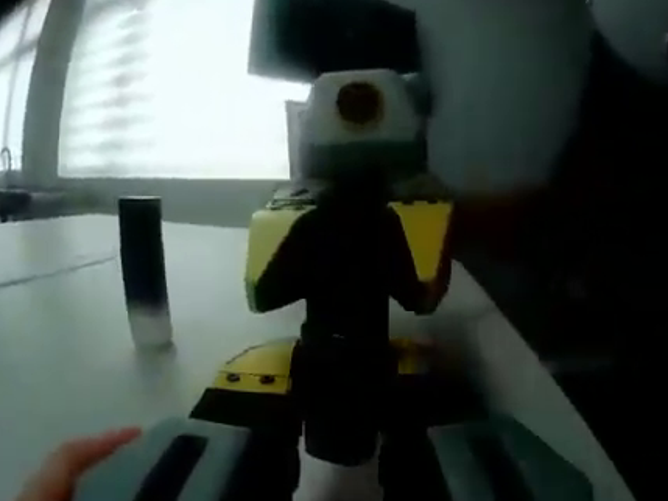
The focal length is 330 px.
Of the spot at pixel (201,417) and the spot at pixel (83,227), the camera is closer to the spot at pixel (201,417).
The distance separating the spot at pixel (503,63) and the spot at pixel (83,227) is roughly 1544 mm.
Judging by eye, the spot at pixel (131,419) is 165 mm from the camera.
In the real scene, the spot at pixel (120,21) and the spot at pixel (447,112) are separated by 1921 mm, point to point.
Looking through the camera, the spot at pixel (503,63) is about 1020 mm away.
Between the spot at pixel (151,151) and the spot at pixel (447,112), the object deeper in the scene is the spot at pixel (151,151).
Measured point to point, the spot at pixel (201,417) and the spot at pixel (131,419) are 152 mm apart.
In camera coordinates, the spot at pixel (120,21) has a depth of 1303 mm.
